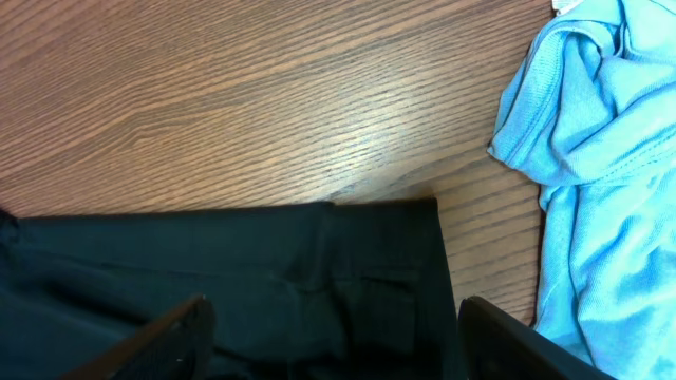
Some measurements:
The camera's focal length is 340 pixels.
Prompt: What's the distance from my viewpoint to the black cloth located at [320, 274]?
Response: 24.8 centimeters.

Prompt: In the wrist camera image, what side-to-side and up-down translation aligns the tool tip with the light blue fabric garment located at [585, 127]?
Response: 12.9 centimeters right, 2.7 centimeters up.

Prompt: depth from camera for the light blue fabric garment located at [585, 127]
Response: 17.5 centimeters.

Prompt: Do I correct left or right to get aligned with the black cloth located at [320, 274]?
Response: Left.

